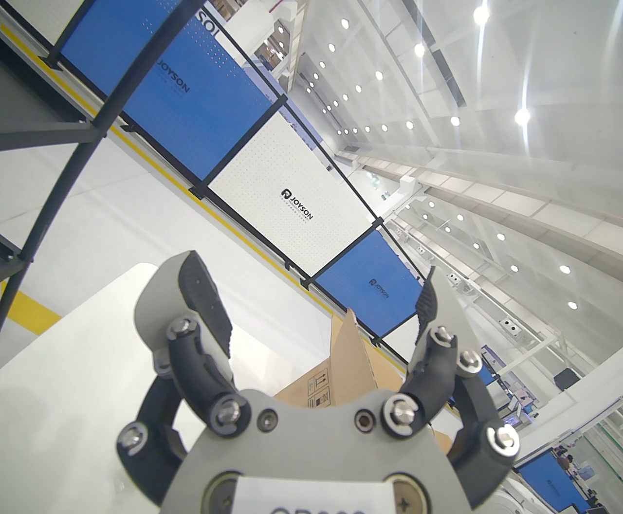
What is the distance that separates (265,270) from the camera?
2213 millimetres

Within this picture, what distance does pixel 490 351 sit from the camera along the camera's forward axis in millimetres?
7222

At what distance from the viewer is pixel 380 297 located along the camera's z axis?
3016 millimetres

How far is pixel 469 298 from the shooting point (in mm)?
8772

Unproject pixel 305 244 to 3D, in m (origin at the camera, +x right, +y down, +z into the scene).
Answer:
(-0.129, -0.145, 2.542)

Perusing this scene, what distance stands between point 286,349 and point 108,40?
2607mm

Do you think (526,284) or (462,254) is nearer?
(526,284)

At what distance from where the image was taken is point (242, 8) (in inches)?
301.91

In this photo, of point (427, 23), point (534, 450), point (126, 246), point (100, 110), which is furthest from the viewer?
point (427, 23)

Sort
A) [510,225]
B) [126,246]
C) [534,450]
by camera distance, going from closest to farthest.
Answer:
[126,246] < [534,450] < [510,225]

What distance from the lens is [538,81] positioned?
16.894 feet

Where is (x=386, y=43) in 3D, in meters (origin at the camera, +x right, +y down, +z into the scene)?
(2.334, -7.377, 7.584)

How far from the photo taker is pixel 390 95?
908.2 cm

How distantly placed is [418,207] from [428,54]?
559.0cm

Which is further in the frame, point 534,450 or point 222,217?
point 534,450

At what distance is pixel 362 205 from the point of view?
2422mm

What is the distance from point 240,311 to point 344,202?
147.2cm

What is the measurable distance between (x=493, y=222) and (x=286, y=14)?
441.41 inches

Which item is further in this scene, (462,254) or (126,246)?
(462,254)

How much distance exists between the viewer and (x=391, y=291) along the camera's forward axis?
117.78 inches

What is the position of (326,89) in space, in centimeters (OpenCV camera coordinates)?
(34.6, -739.3, 1002.7)

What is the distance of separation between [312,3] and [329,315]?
12.134 m

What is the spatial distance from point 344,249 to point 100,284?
2106 millimetres
